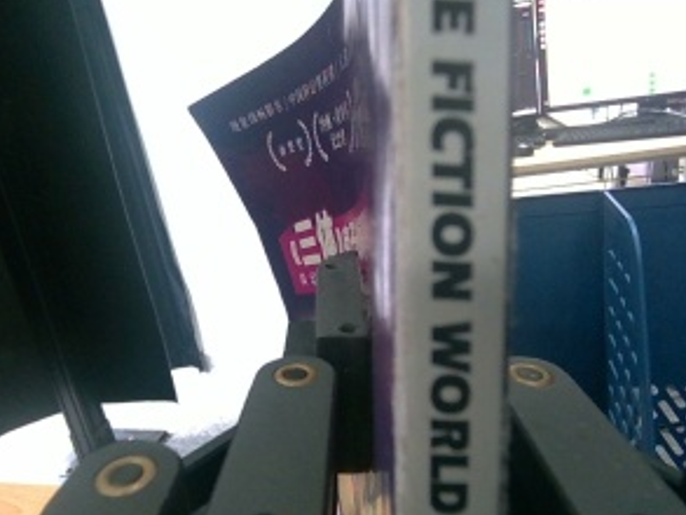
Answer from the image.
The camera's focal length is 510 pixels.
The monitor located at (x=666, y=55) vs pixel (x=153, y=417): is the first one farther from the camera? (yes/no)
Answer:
no
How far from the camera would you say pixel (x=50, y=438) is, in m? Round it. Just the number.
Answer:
1.57
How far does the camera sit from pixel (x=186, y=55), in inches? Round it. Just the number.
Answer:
70
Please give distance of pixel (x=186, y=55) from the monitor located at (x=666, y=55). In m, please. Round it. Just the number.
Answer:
1.50
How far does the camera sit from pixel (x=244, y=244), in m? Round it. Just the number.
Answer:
1.93
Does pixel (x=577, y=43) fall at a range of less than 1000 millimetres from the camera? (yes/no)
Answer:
no
